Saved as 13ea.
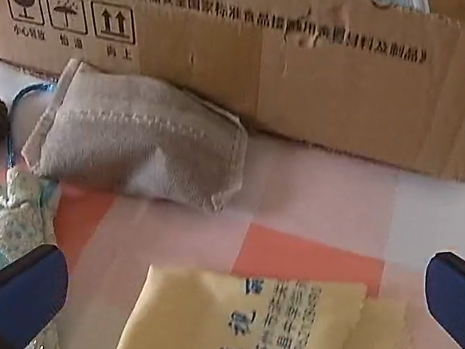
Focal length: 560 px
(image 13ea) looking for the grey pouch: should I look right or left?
left
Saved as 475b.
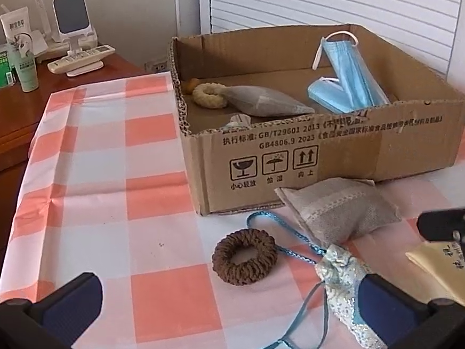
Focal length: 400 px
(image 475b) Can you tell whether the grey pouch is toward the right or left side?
right
